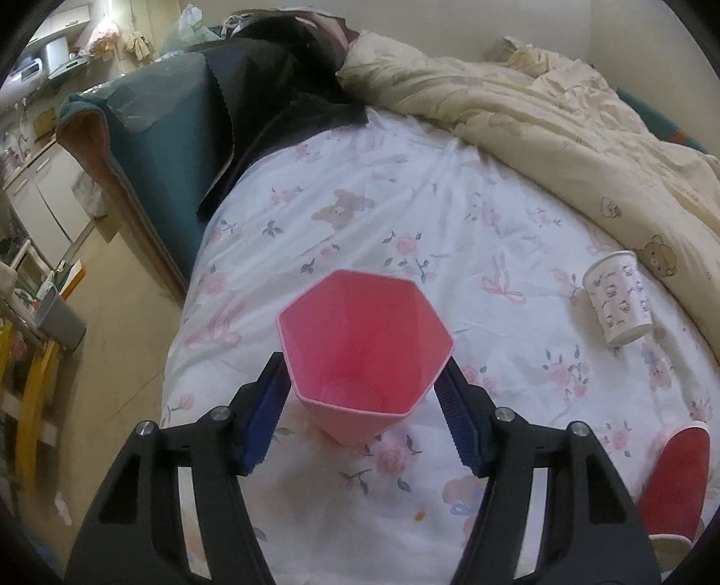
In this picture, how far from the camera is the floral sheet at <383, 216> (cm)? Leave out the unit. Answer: 27.0
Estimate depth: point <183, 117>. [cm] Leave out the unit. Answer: 19.8
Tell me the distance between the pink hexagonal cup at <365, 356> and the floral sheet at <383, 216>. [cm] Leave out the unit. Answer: 16.4
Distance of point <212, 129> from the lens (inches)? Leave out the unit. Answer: 9.9
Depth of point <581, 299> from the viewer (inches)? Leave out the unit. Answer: 8.3
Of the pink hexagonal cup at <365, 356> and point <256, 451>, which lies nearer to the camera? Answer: point <256, 451>
